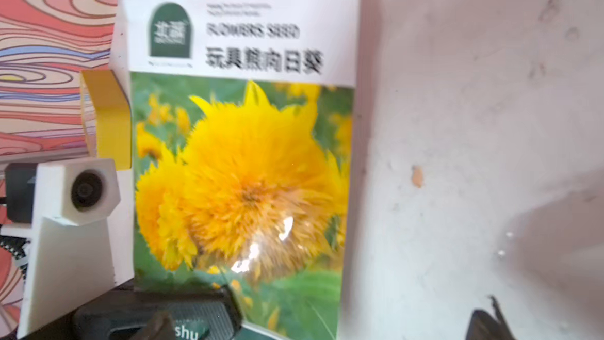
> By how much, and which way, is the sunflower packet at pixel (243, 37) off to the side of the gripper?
left 0.037 m
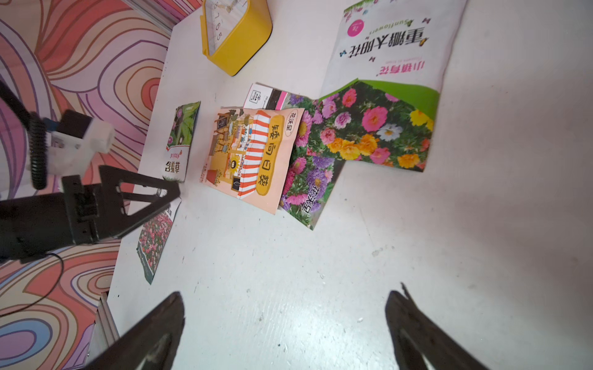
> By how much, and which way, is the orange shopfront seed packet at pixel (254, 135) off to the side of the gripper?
left 0.046 m
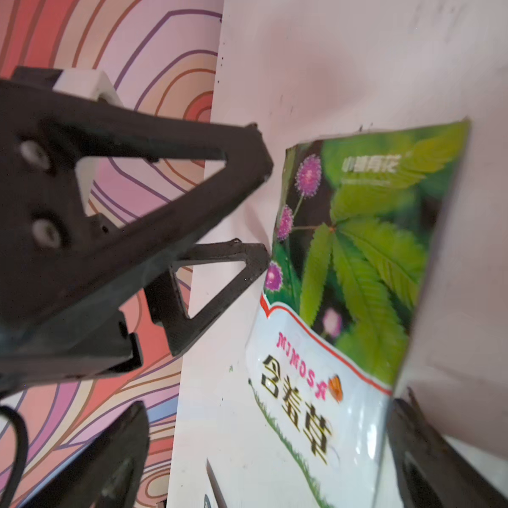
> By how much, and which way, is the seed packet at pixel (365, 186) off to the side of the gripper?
right 0.038 m
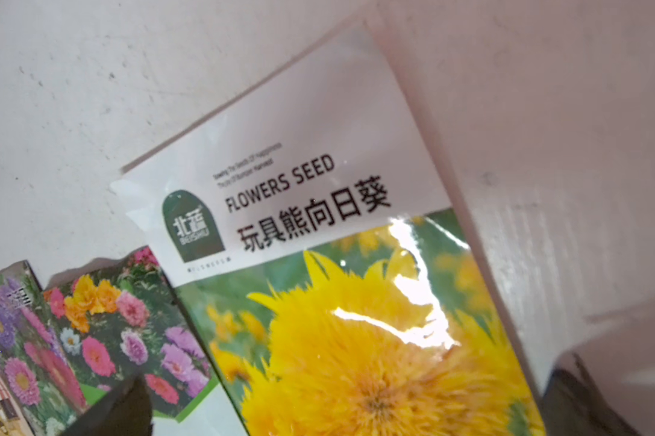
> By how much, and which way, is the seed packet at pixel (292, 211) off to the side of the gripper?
left 0.018 m
